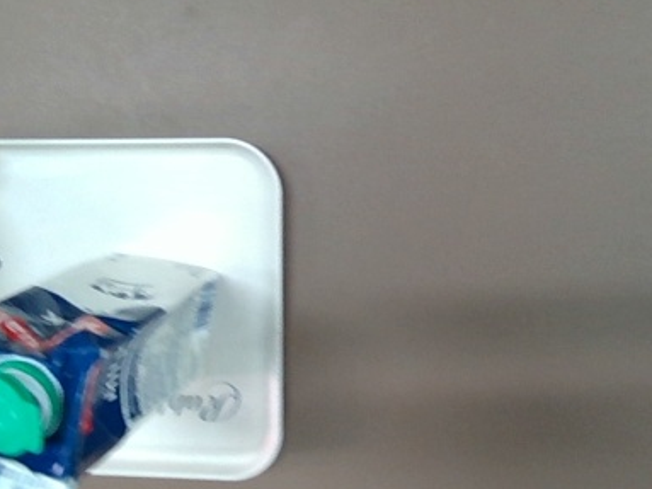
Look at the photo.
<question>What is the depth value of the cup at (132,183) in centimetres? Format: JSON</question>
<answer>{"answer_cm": null}</answer>
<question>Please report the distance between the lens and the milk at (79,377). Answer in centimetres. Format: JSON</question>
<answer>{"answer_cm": 24}</answer>
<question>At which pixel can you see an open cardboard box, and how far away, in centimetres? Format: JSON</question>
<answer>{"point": null, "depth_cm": null}</answer>
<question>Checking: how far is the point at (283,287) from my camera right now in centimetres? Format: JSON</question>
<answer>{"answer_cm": 42}</answer>
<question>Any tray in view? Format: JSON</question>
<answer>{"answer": true}</answer>
